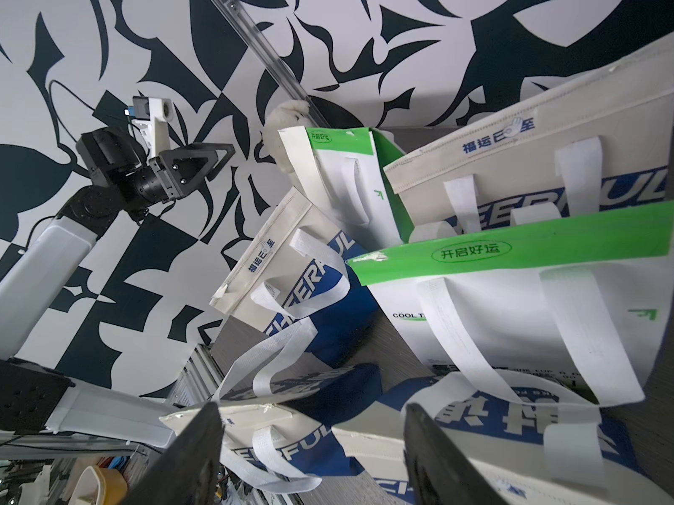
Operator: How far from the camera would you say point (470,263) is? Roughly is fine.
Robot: 8 in
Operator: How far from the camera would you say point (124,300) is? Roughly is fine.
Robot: 26 in
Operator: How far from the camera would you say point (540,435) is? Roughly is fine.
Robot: 7 in
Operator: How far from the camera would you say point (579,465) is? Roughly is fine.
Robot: 6 in
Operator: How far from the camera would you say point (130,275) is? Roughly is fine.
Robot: 26 in
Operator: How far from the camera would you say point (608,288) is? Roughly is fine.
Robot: 7 in
